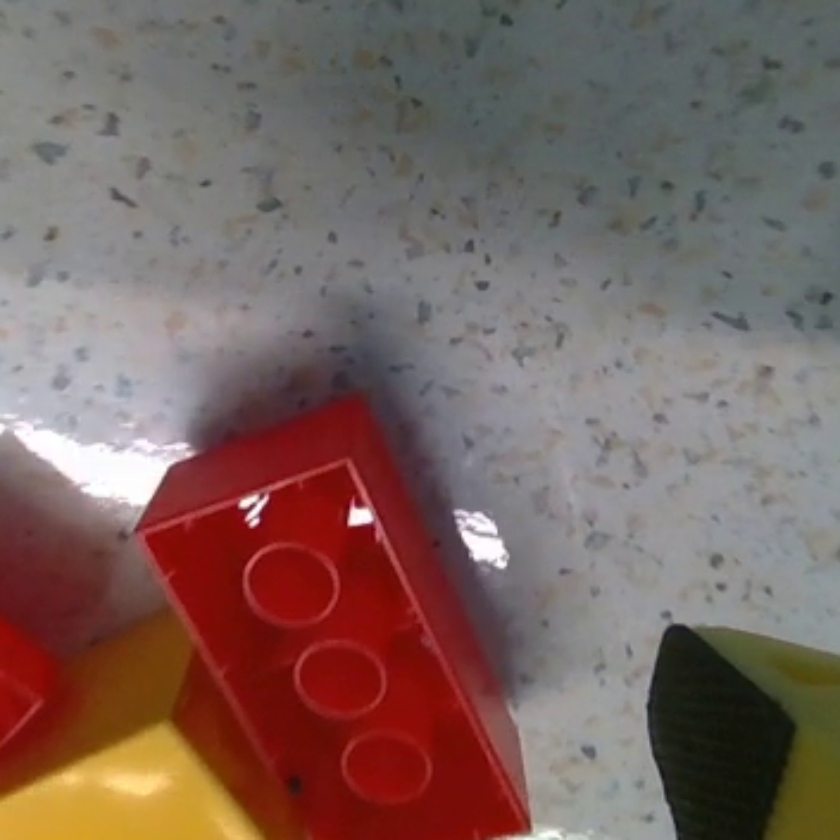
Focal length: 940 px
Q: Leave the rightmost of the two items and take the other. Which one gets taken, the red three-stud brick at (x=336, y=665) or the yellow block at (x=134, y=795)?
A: The yellow block
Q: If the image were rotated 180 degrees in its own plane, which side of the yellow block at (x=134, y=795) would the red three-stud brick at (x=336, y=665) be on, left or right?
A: Left
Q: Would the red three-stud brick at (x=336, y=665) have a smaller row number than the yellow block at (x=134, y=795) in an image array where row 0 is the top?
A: Yes
